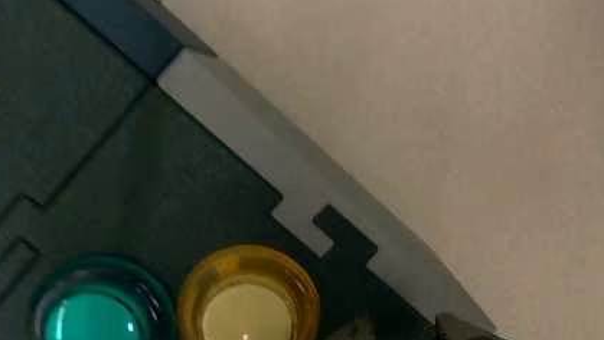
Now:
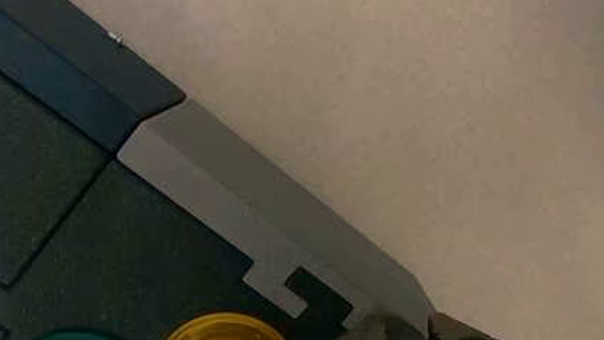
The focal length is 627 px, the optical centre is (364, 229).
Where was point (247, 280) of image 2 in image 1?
[275, 214]
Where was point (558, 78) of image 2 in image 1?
[584, 73]
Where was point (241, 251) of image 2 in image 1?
[271, 185]
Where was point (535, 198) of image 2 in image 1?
[554, 190]
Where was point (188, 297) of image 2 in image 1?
[219, 233]
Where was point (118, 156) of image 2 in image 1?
[159, 81]
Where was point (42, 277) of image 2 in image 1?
[78, 200]
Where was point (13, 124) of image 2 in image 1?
[67, 45]
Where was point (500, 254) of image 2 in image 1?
[516, 243]
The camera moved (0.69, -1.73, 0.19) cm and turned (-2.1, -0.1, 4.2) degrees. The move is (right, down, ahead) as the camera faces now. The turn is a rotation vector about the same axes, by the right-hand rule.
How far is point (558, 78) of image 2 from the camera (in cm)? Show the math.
Same point in image 1: (584, 73)
Lens distortion: small
With the camera's turn undone = (584, 73) rotated by (2.1, 0.1, -4.2) degrees = (575, 32)
Shift in y = 32 − 78 = -46 px
Pixels from centre = 32 − 229 = -197 px
Depth = (focal length × move down − pixels from centre × move ahead) / shift = (627 × (-1.73) − (-197) × 0.19) / (-46) = (-1084.71 − (-37.43)) / (-46) = -1047.28 / (-46) = 22.8 cm
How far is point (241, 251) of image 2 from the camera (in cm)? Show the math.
Same point in image 1: (271, 185)
Lens distortion: small
With the camera's turn undone = (271, 185) rotated by (2.1, 0.1, -4.2) degrees = (268, 169)
Shift in y = 169 − 251 = -82 px
Pixels from centre = 169 − 229 = -60 px
Depth = (focal length × move down − pixels from centre × move ahead) / shift = (627 × (-1.73) − (-60) × 0.19) / (-82) = (-1084.71 − (-11.4)) / (-82) = -1073.31 / (-82) = 13.1 cm
